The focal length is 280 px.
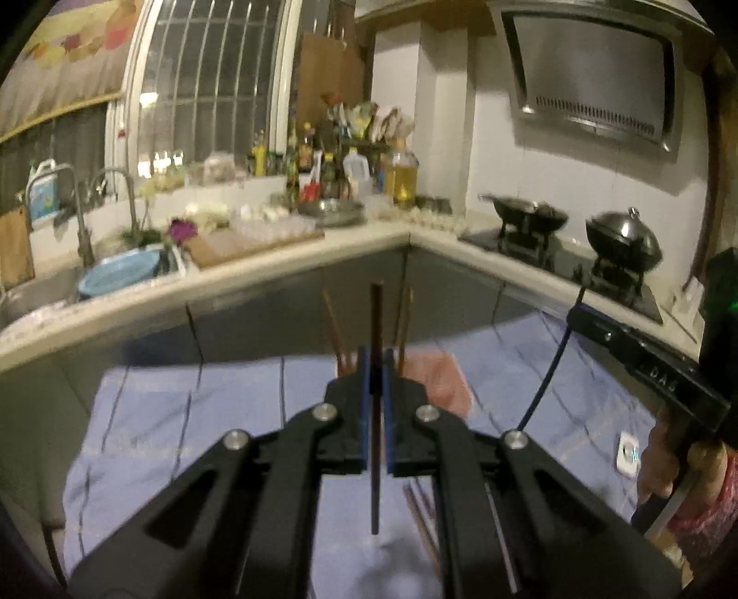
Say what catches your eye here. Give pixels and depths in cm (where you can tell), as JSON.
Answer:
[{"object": "dark chopstick", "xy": [547, 378]}, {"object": "pink basket", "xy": [438, 378], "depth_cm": 38.4}, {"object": "blue cloth", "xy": [185, 415], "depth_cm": 33.4}, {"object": "brown chopstick", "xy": [377, 323]}]

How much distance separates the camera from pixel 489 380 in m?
0.488

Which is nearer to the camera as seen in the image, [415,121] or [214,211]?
[214,211]

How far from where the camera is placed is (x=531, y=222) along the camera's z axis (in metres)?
0.808

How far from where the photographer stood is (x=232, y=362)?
25.28 inches

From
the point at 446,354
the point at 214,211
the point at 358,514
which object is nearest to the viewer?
the point at 358,514

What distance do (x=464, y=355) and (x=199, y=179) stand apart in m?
1.054

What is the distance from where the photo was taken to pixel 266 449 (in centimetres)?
6.5

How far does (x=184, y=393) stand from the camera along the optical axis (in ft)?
1.218

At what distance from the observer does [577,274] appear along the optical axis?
2.288 feet

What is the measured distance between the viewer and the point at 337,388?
0.306 feet

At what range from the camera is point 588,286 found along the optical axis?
25.54 inches

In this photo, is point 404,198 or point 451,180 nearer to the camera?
point 404,198

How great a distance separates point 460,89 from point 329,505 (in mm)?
1498

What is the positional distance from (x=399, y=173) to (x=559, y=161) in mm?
707

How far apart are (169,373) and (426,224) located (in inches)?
37.50

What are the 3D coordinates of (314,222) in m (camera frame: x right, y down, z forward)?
(-0.177, -0.208, 0.830)

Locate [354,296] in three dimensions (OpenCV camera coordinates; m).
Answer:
(-0.060, 0.016, 0.887)
